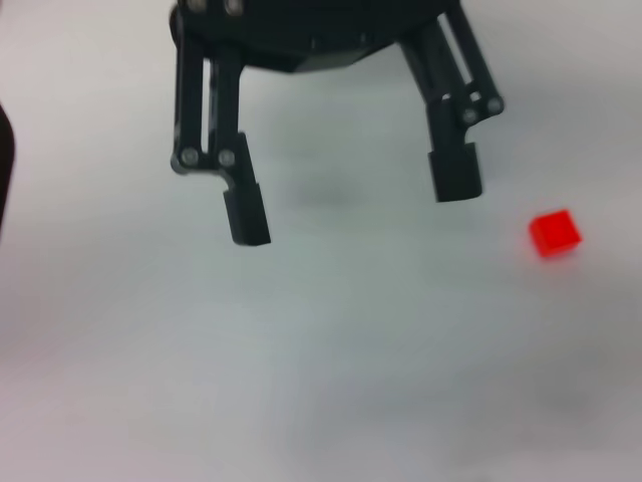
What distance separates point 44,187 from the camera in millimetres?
288

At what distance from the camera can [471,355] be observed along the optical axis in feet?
0.842

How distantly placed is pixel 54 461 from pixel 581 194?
0.835ft

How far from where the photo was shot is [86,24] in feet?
1.066

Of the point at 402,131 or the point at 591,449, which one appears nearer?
the point at 591,449

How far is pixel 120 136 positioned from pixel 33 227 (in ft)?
0.194

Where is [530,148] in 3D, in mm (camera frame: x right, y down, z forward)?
(98, -47, 295)

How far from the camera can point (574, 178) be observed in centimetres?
28.8

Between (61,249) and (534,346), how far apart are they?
0.695ft

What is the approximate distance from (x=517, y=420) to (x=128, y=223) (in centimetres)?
18.9

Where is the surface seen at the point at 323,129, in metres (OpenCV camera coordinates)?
(-0.002, -0.057, 0.300)

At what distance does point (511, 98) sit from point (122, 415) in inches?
9.14

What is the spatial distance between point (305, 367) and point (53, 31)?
8.76 inches

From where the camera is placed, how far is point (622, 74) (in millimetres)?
310

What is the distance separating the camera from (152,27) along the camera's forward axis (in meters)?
0.324

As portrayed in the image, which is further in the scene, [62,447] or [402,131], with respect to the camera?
[402,131]

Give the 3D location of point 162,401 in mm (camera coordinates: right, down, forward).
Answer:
(-67, 64, 250)

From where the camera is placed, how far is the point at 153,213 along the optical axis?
0.283 meters

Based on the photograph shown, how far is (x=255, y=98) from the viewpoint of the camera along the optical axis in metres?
0.307

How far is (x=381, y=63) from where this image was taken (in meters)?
0.314
